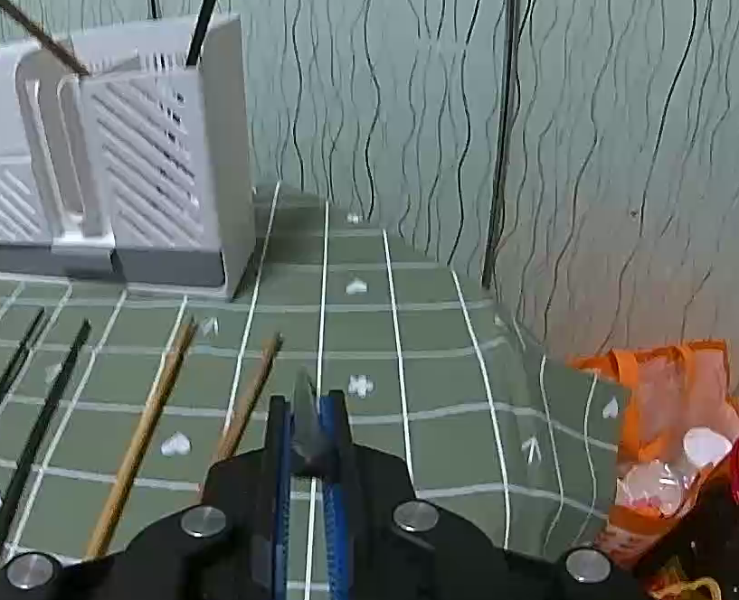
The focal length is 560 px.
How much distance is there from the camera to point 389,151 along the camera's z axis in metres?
0.661

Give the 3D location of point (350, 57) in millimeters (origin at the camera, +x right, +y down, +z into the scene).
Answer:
(-17, -281, 604)

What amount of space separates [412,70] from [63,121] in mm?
411

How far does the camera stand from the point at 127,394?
0.985 ft

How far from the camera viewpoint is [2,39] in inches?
26.68

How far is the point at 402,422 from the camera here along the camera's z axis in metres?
0.298

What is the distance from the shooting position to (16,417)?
27.5 cm

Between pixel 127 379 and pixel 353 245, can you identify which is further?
pixel 353 245

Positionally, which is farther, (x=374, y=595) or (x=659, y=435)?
(x=659, y=435)

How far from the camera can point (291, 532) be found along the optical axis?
0.242m

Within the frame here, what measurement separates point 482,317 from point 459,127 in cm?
33.1

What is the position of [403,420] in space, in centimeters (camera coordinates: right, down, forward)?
(1.9, 6.6, 29.9)

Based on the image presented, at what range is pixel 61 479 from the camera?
0.811 ft

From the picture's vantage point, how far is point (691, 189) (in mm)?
572

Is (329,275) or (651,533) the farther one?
(651,533)

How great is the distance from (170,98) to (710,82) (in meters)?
0.550

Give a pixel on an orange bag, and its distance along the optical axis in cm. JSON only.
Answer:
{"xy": [666, 416], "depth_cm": 59.5}

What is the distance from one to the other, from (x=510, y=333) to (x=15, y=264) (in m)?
0.372
